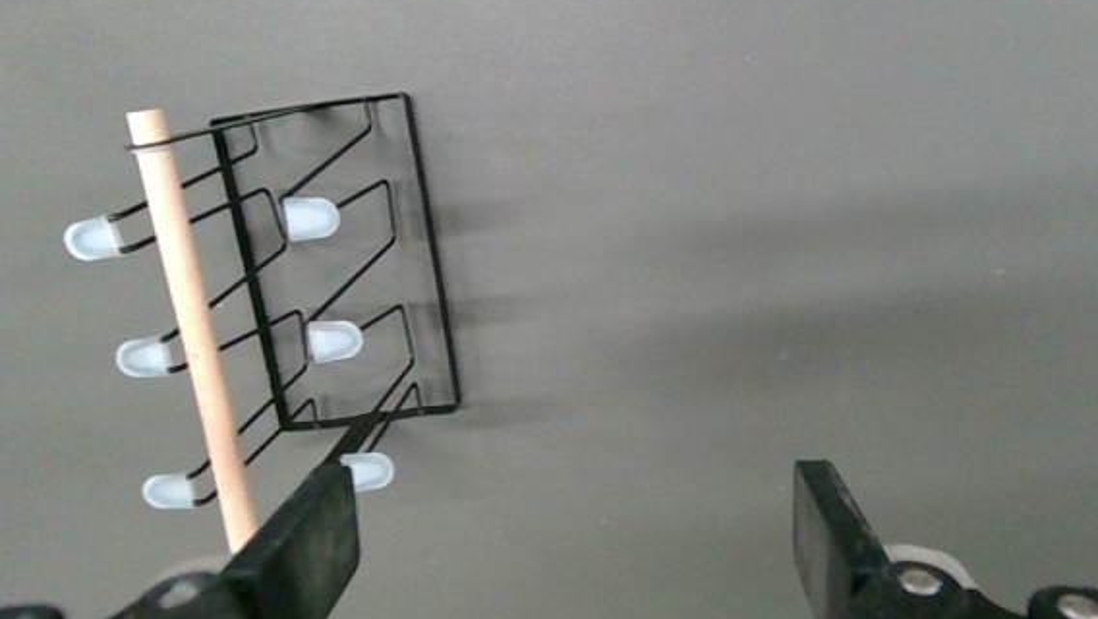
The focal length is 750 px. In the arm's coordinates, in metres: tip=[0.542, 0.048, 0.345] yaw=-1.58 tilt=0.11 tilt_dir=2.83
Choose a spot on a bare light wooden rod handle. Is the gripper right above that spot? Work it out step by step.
Bare light wooden rod handle: at (147, 124)
Where the gripper would land: (625, 221)
Gap right in the image ≈ -0.202 m
Gap up in the image ≈ 0.079 m
Image right, in the arm's axes = (cos(yaw), sin(yaw)) = (cos(-1.58), sin(-1.58)) = (-0.009, -1.000)
Image up, in the arm's axes = (-sin(yaw), cos(yaw)) = (1.000, -0.009)
Move = gap right × image right + gap up × image up = -0.202 × (-0.009, -1.000) + 0.079 × (1.000, -0.009) = (0.081, 0.201) m
Target = tip + move = (0.542, 0.048) + (0.081, 0.201) = (0.623, 0.249) m
Distance to move = √(0.081² + 0.201²) = 0.217 m
Lined up (within 0.02 m)? 0.217 ≥ 0.02, so no
